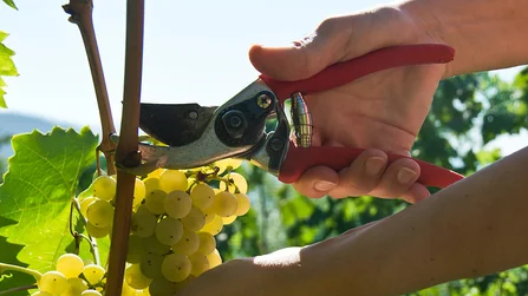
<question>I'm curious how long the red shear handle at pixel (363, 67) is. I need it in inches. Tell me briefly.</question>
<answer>Estimated 4.3 inches.</answer>
